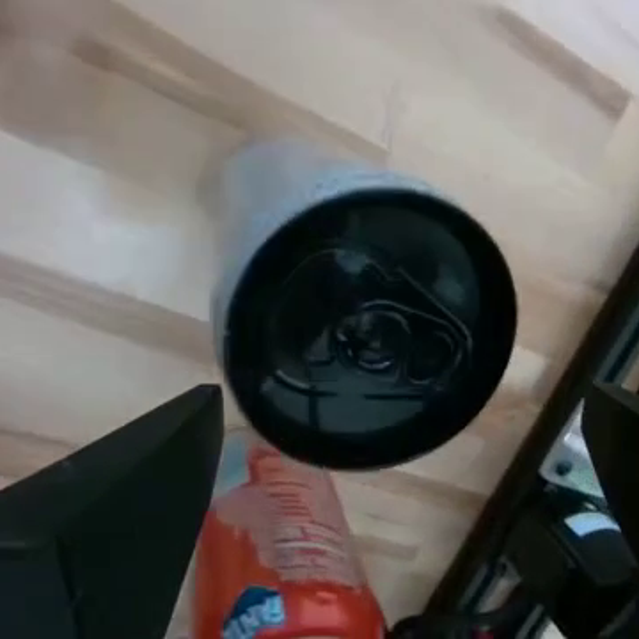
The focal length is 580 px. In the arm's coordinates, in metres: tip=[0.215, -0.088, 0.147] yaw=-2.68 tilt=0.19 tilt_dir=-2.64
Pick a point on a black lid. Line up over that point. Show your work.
Black lid: at (371, 320)
Spot straight below the gripper: (414, 405)
Offset right in the image ≈ -0.008 m
Offset up in the image ≈ 0.017 m
Image right, in the arm's axes = (cos(yaw), sin(yaw)) = (cos(-2.68), sin(-2.68)) = (-0.895, -0.445)
Image up, in the arm's axes = (-sin(yaw), cos(yaw)) = (0.445, -0.895)
Move = offset right × image right + offset up × image up = -0.008 × (-0.895, -0.445) + 0.017 × (0.445, -0.895) = (0.015, -0.012) m
Goal = tip + move = (0.215, -0.088) + (0.015, -0.012) = (0.230, -0.100) m
Distance to move = √(0.015² + (-0.012)²) = 0.019 m
Lined up before moving (within 0.02 m)? 0.019 < 0.02, so yes
